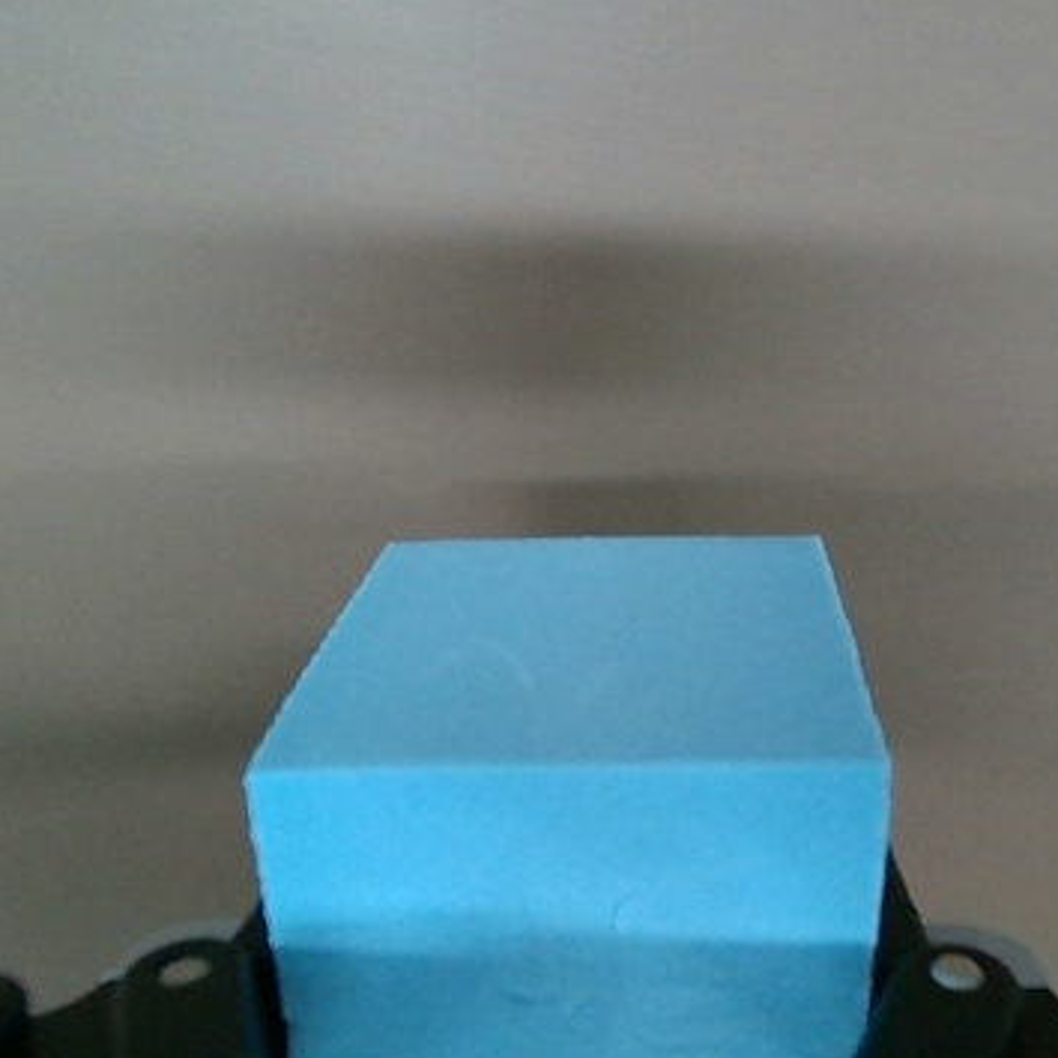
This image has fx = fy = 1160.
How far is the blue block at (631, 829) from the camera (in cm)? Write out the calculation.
Actual size ~ 6.0 cm
Edge pixels: (252, 829), (886, 829)
Size in pixels = 886 - 252 = 634 px
Distance from the camera = focal length * actual size / size in pixels = 1160 * 6.0 / 634 = 11.0 cm
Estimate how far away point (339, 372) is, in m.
0.22
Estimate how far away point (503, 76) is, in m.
0.21
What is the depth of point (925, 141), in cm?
22.4
